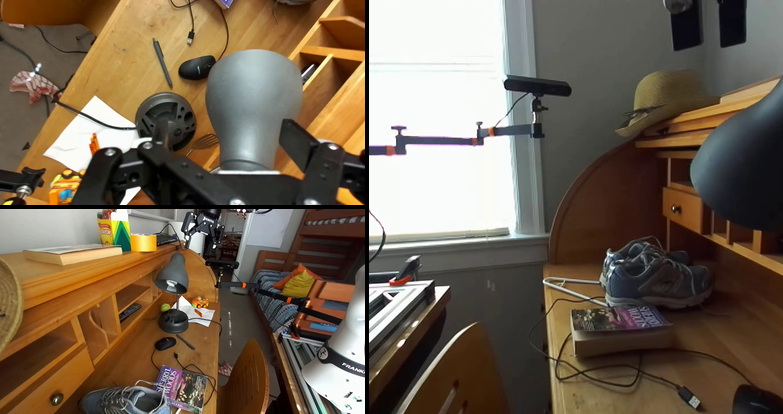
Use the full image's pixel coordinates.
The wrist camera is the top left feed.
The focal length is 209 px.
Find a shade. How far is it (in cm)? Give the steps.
Location: (254, 90)
Edge pixels: (207, 111), (299, 111)
Apparent size = 299 − 207 = 92 px
True size ≈ 10.5 cm
Distance from the camera = focal length × true size / apparent size = 209 × 10.5 / 92 = 23.9 cm
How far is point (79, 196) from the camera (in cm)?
7.9
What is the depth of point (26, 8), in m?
0.457
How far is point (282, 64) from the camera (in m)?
0.235
